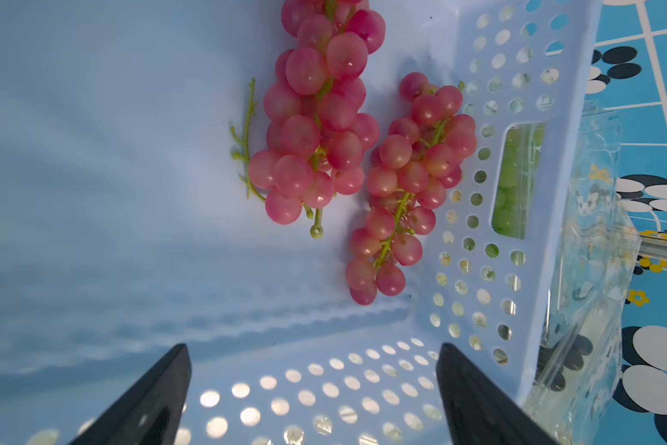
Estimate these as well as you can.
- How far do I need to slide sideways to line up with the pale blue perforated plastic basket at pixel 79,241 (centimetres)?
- left by 9.7 cm
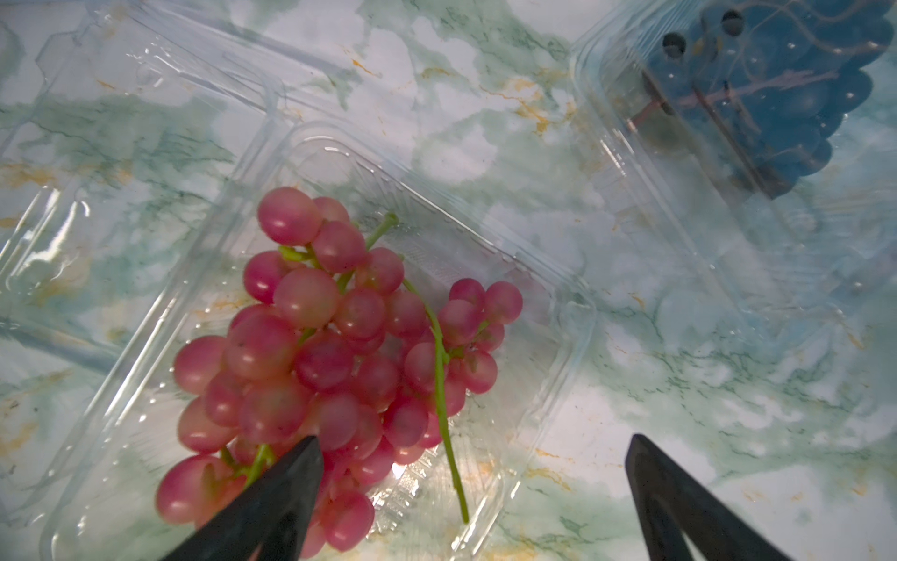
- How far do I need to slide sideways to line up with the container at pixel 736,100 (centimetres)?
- right by 11.7 cm
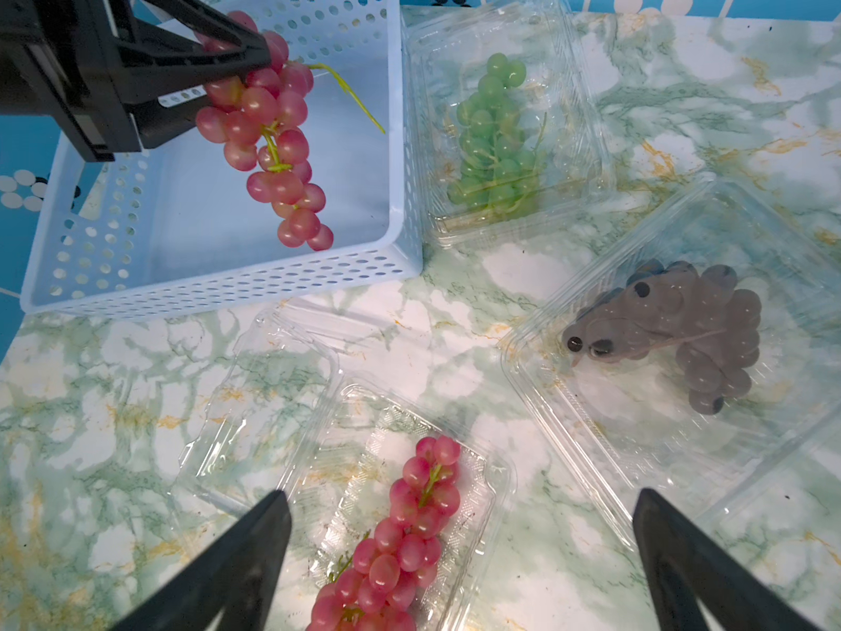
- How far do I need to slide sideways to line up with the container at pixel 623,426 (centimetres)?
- right by 11.7 cm
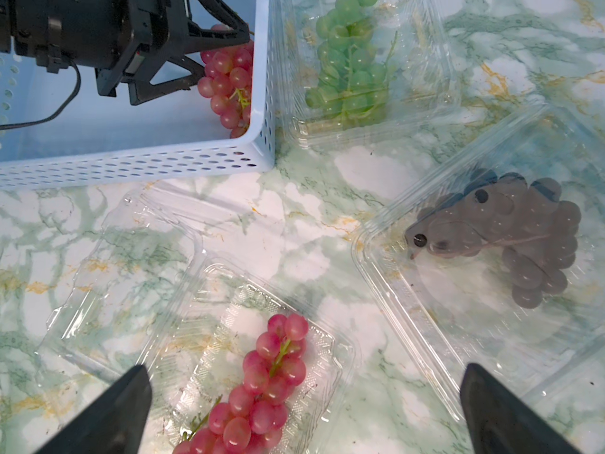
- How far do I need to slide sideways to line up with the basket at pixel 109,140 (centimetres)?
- left by 20.8 cm
